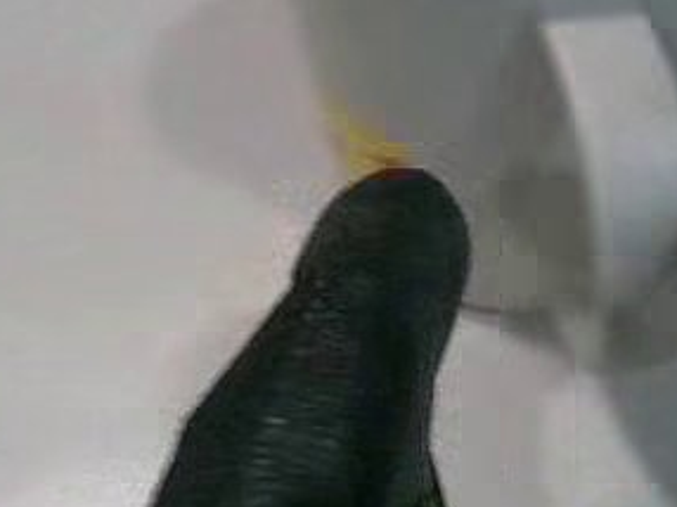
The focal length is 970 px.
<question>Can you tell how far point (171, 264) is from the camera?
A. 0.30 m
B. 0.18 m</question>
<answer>B. 0.18 m</answer>
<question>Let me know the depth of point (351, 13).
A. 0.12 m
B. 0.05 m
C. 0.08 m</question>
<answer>A. 0.12 m</answer>
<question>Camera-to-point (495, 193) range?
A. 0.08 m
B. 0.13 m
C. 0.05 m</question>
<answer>B. 0.13 m</answer>
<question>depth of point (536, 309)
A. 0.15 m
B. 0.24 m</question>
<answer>A. 0.15 m</answer>
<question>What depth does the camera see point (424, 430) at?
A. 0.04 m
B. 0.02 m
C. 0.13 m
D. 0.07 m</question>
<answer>D. 0.07 m</answer>
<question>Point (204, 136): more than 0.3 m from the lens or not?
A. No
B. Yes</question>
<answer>A. No</answer>
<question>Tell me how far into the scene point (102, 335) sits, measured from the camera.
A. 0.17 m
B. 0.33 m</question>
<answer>A. 0.17 m</answer>
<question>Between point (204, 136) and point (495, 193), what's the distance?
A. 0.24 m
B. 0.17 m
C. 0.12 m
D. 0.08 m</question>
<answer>D. 0.08 m</answer>
